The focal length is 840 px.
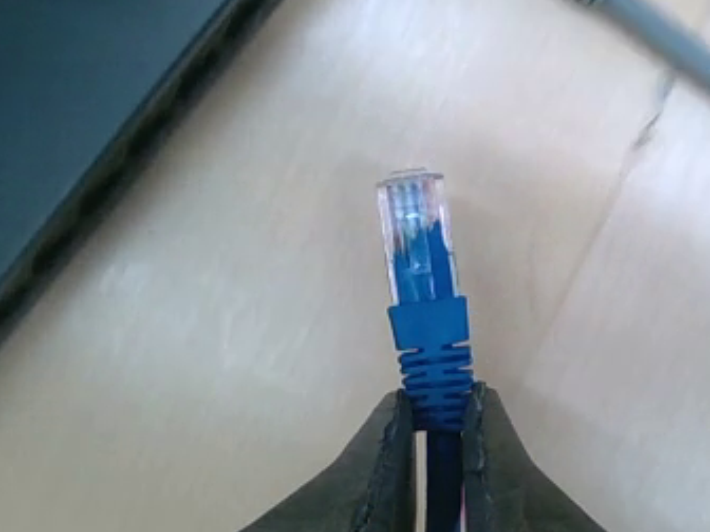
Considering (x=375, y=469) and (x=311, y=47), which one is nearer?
(x=375, y=469)

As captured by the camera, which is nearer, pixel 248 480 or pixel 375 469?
pixel 375 469

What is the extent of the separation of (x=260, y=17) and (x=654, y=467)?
121mm

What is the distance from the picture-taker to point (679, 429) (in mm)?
167

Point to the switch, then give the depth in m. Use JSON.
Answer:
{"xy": [26, 24], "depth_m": 0.153}

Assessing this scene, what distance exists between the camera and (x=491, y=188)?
0.17 metres

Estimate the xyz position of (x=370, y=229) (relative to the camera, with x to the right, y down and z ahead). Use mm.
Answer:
(4, -7, 170)

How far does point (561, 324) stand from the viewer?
0.550ft

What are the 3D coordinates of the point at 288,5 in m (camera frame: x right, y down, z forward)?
(-0.012, -0.051, 0.168)

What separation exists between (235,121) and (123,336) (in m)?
0.05

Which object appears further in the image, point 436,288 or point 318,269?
point 318,269

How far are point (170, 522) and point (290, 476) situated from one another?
0.03 m

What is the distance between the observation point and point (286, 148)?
0.560ft

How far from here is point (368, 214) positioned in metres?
0.17

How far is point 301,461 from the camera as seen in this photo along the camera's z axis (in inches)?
6.99

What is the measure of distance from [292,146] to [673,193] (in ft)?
0.25

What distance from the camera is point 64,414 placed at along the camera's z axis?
0.18 m

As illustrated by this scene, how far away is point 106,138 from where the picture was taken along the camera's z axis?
0.15 meters
